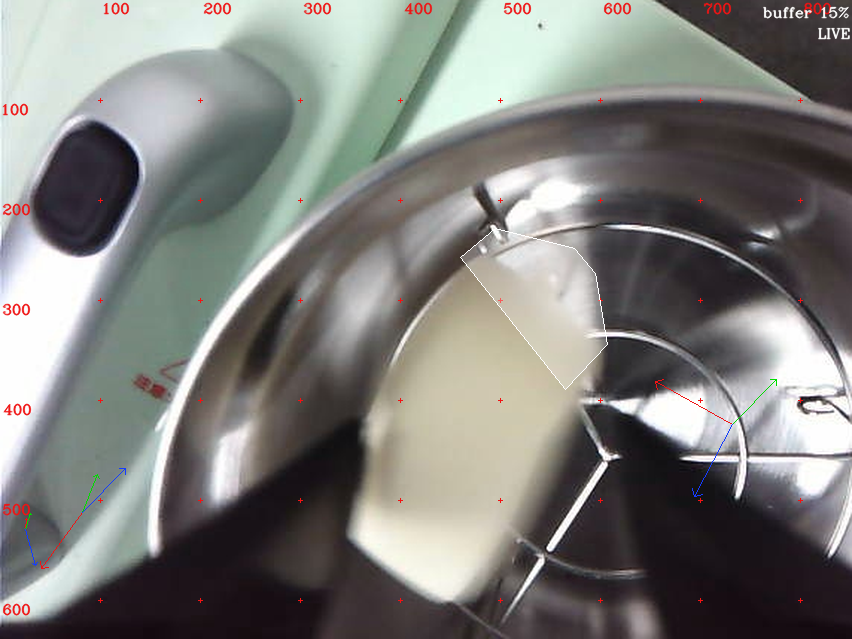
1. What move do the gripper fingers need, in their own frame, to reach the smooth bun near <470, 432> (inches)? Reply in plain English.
To get to the smooth bun near <470, 432>: 0.2 inches left, 0.3 inches up and 0.3 inches back.
